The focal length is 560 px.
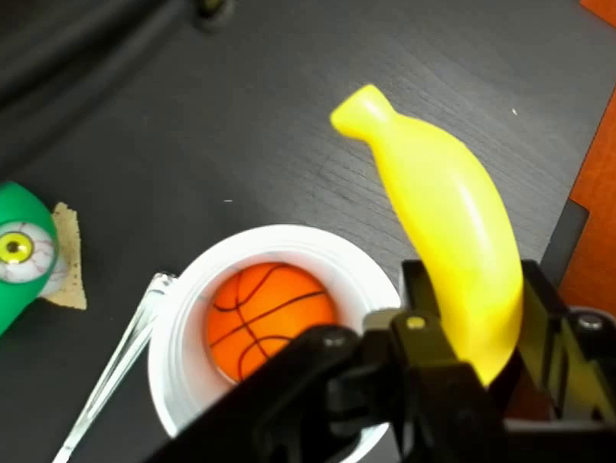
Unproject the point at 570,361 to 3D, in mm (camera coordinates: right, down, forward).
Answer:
(57, 28, 116)

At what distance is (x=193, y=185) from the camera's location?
329 millimetres

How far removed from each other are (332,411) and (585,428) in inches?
1.96

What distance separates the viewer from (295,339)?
0.120 meters

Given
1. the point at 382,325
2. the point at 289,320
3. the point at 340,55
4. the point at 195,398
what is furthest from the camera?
the point at 340,55

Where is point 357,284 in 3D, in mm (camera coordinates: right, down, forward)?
(21, 22, 229)

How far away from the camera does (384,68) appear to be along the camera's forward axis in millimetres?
349

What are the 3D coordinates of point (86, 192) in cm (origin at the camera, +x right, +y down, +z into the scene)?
(-12.0, -2.1, 32.2)

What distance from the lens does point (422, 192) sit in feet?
0.502

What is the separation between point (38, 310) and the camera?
1.032 feet

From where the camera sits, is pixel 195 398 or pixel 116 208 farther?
pixel 116 208

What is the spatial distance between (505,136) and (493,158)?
17 mm

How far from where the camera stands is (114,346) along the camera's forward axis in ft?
1.045

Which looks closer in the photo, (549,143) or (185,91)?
(185,91)

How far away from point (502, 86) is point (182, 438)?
1.085ft

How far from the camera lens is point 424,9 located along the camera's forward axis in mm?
355

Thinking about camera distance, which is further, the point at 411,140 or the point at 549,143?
the point at 549,143

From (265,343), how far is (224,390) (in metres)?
0.029

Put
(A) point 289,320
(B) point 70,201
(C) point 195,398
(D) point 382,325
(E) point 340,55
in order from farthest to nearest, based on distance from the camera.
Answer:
(E) point 340,55
(B) point 70,201
(A) point 289,320
(C) point 195,398
(D) point 382,325

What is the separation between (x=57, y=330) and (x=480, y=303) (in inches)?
9.75

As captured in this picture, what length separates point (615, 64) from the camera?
0.372 meters

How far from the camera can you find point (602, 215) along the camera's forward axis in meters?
1.199

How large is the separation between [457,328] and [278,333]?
0.131m
